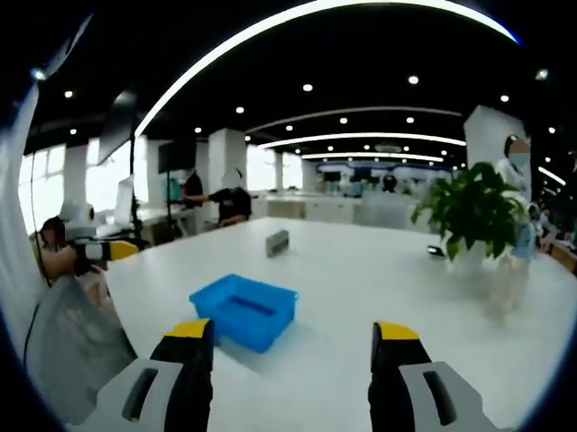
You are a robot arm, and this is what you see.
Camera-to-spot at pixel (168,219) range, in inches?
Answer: 69.3
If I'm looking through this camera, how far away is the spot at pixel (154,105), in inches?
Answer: 73.8
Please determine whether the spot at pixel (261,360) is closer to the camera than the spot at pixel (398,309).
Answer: yes
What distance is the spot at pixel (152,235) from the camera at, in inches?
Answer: 91.3
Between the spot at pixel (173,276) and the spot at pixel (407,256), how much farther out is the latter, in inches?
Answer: 5.2
